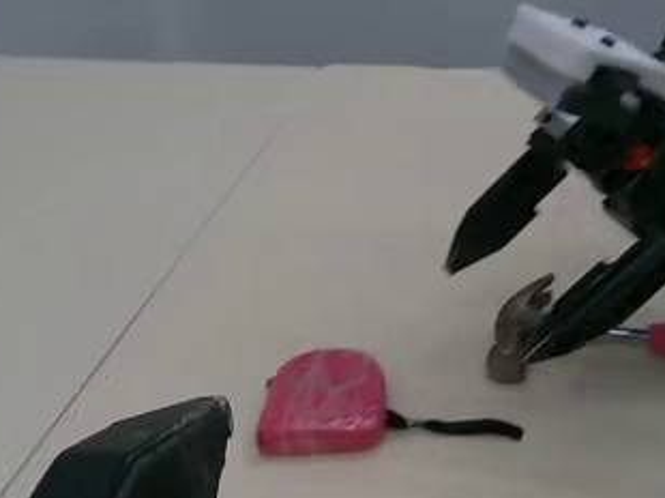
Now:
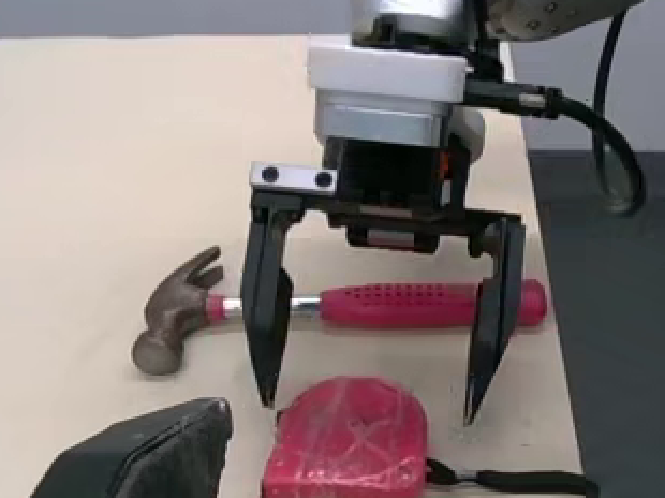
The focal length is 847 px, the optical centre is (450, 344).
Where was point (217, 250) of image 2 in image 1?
[552, 276]
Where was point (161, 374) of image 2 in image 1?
[510, 383]
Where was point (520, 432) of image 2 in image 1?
out of view
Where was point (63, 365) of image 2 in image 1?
[429, 366]
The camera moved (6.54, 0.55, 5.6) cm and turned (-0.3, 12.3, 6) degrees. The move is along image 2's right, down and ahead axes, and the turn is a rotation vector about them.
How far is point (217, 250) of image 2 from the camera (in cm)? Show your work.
Match in image 1: (552, 276)
Lens distortion: small
Without the rotation = (552, 276) rotated by (0.3, -12.3, -6) degrees = (362, 271)
Parallax in x = 362 - 217 = 145 px
Pixels from centre = 362 - 450 = -88 px
Depth = (focal length · move right - pixels from centre · move ahead) / parallax = (847 · 6.54 - (-88) · 5.6) / 145 = (5539.38 - (-492.8)) / 145 = 6032.18 / 145 = 41.6 cm
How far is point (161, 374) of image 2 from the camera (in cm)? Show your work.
Match in image 1: (510, 383)
Lens distortion: small
Without the rotation = (510, 383) rotated by (0.3, -12.3, -6) degrees = (331, 382)
Parallax in x = 331 - 161 = 170 px
Pixels from centre = 331 - 450 = -119 px
Depth = (focal length · move right - pixels from centre · move ahead) / parallax = (847 · 6.54 - (-119) · 5.6) / 170 = (5539.38 - (-666.4)) / 170 = 6205.78 / 170 = 36.5 cm
